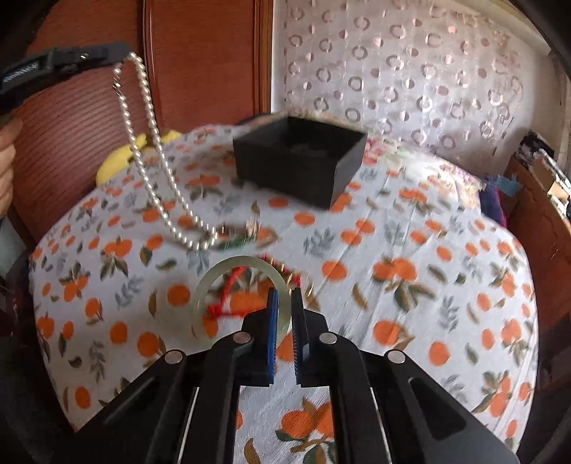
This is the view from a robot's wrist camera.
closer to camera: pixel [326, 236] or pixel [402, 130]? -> Pixel [326, 236].
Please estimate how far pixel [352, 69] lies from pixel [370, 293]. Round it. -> Approximately 211 cm.
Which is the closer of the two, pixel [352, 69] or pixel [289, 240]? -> Pixel [289, 240].
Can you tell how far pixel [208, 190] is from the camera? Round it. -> Approximately 26 cm.
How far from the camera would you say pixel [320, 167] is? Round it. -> Approximately 19 cm.
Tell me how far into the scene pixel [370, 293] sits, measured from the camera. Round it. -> Approximately 16 cm.
